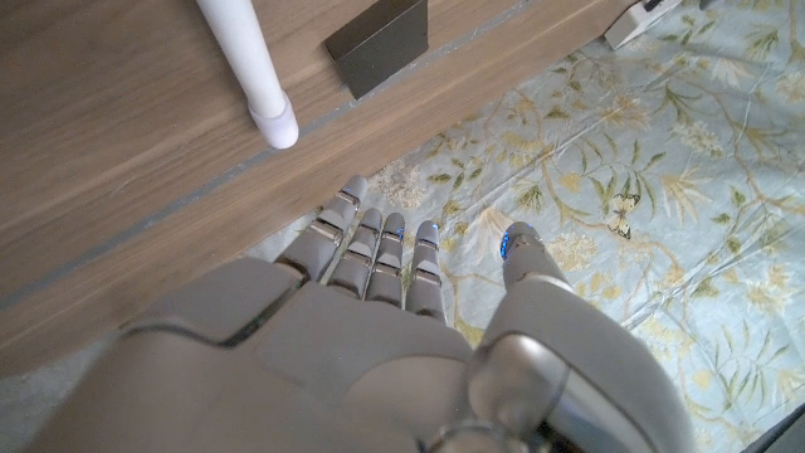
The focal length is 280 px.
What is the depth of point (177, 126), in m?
0.23
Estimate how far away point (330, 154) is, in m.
0.42
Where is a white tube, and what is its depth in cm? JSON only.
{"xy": [230, 16], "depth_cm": 15.8}
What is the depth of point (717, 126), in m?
0.57
